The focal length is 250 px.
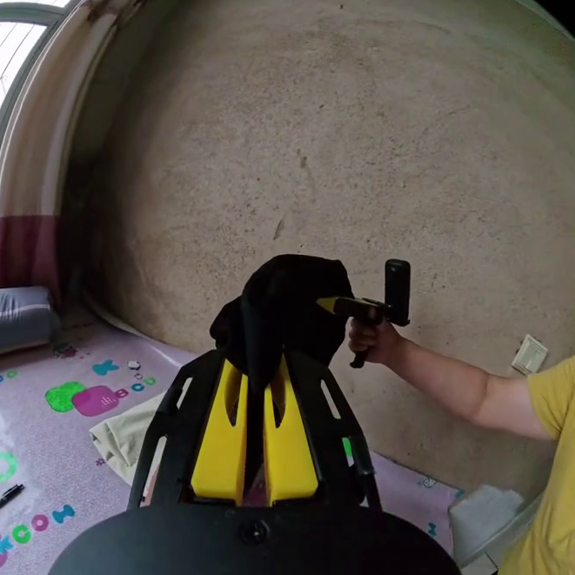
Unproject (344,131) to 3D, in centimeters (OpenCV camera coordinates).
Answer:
(16.7, -45.1, 64.1)

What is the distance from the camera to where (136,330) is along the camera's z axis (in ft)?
3.164

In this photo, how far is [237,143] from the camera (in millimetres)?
757

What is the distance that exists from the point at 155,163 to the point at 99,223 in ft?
1.608

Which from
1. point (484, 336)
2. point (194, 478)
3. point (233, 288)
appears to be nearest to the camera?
point (194, 478)

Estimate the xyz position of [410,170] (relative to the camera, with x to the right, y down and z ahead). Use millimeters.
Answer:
(327, -329, 599)

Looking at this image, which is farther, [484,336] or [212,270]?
[212,270]

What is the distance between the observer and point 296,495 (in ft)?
0.167

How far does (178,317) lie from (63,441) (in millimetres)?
605

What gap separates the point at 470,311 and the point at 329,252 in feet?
1.362

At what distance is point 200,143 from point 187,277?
49.9cm

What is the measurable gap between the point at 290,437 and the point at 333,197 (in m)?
0.687

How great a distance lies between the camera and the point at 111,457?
34.0 centimetres

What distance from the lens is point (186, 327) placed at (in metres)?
0.883

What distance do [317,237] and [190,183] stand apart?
515mm

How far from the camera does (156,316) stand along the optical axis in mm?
941

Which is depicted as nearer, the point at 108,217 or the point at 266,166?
the point at 266,166

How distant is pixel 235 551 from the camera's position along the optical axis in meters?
0.030

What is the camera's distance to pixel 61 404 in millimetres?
473

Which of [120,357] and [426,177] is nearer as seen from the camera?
[426,177]

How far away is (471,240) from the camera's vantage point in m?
0.554

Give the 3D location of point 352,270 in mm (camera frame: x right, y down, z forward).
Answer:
(176, -48, 663)

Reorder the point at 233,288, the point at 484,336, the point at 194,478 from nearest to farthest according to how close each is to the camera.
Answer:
the point at 194,478
the point at 484,336
the point at 233,288
